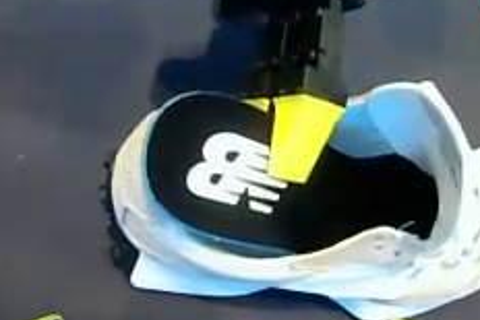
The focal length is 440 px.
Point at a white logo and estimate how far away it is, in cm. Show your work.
Location: (230, 174)
Opposite edges: (203, 161), (281, 187)
Size in the image = √((281 − 203)² + (187 − 161)²) = 82 px
Real size ≈ 3.7 cm
Depth = focal length × real size ÷ size in the image = 440 × 3.7 ÷ 82 = 19.9 cm
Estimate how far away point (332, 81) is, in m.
0.19
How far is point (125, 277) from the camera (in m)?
0.27
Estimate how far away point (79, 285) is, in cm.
26.1
